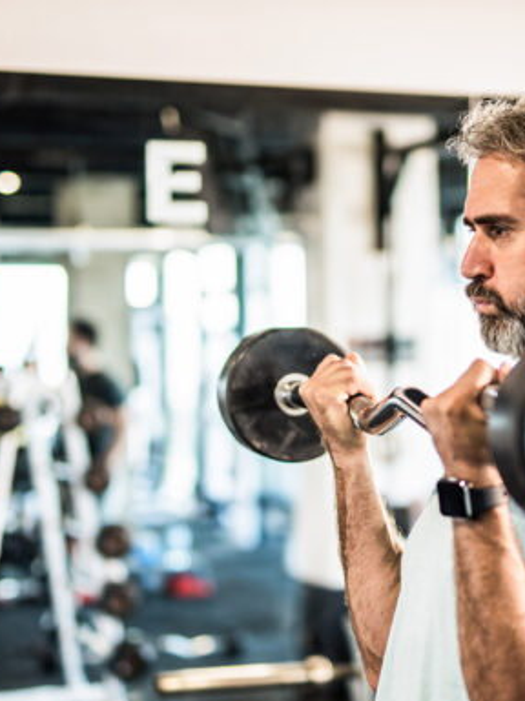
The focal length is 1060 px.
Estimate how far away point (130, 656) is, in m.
4.117
